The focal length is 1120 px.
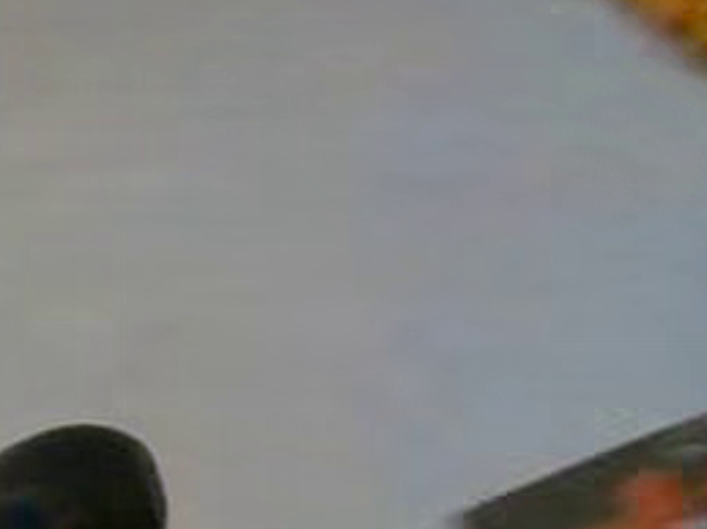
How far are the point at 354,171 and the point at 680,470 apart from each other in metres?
0.264

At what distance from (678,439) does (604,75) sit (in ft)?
1.082

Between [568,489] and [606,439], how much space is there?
3.8cm

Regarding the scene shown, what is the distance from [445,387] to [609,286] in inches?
3.56

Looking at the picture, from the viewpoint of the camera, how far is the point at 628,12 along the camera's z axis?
69.6 cm

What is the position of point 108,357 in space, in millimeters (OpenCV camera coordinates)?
(-94, 36, 422)

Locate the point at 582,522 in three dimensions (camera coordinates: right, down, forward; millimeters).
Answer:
(65, 73, 308)

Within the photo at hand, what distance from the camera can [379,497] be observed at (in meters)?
0.338

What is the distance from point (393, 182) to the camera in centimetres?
52.7

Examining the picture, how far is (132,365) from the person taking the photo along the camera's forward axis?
1.362 ft

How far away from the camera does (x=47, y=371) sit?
0.419 metres

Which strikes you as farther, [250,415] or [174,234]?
[174,234]

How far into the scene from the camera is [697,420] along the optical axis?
33.2 centimetres

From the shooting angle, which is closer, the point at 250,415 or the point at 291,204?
the point at 250,415

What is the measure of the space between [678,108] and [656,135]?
3.6 cm

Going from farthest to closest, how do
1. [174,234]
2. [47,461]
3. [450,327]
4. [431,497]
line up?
1. [174,234]
2. [450,327]
3. [431,497]
4. [47,461]

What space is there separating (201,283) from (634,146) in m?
0.222

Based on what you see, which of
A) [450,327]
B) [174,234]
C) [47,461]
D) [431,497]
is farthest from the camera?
[174,234]

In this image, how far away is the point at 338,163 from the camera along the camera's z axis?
549 millimetres

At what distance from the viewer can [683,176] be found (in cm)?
50.5

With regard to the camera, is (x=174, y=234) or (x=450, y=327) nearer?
(x=450, y=327)

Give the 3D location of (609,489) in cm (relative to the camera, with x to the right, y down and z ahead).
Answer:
(7.5, 6.6, 31.6)

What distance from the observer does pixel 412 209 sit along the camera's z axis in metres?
0.501
